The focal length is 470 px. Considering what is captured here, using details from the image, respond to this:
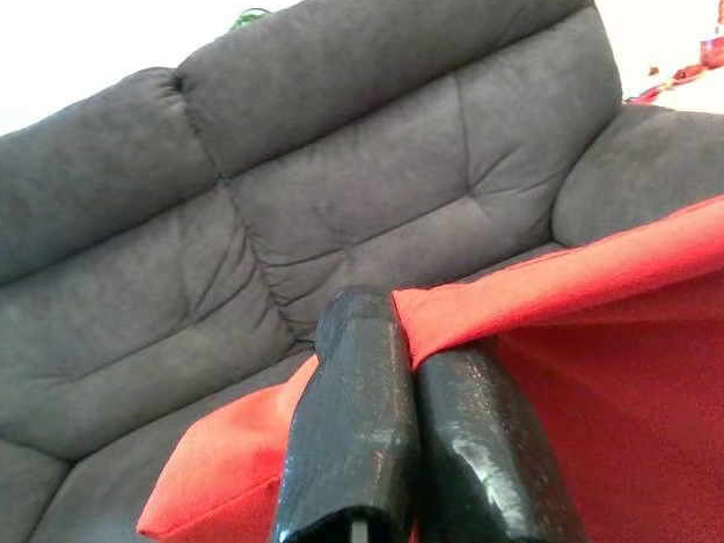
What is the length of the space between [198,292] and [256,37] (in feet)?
1.360

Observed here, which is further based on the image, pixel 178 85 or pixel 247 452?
pixel 178 85

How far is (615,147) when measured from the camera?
2.385ft

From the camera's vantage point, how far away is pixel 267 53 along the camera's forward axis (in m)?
0.708

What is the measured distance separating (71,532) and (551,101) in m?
0.951

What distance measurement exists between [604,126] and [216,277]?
2.291ft

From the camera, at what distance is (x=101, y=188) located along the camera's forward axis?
74.0 cm

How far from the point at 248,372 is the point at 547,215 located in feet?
1.865

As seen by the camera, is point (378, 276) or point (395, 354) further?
point (378, 276)

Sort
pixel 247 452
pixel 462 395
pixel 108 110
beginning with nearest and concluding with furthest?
pixel 462 395
pixel 247 452
pixel 108 110

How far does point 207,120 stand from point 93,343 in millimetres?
416

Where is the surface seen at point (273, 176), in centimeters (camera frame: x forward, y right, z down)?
(78.1, -14.6, -15.7)

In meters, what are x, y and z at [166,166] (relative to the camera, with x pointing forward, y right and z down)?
(0.754, -0.313, -0.169)

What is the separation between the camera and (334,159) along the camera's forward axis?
0.768m

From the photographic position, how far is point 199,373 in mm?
799

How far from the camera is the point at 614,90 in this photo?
0.786m

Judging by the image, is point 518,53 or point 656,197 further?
point 518,53

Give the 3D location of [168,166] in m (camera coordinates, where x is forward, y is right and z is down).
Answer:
(0.755, -0.310, -0.169)

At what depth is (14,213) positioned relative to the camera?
731 mm

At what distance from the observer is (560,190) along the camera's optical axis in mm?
775

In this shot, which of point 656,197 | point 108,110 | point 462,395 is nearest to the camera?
point 462,395

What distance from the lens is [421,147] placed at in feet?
2.495

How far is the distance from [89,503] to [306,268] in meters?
0.474
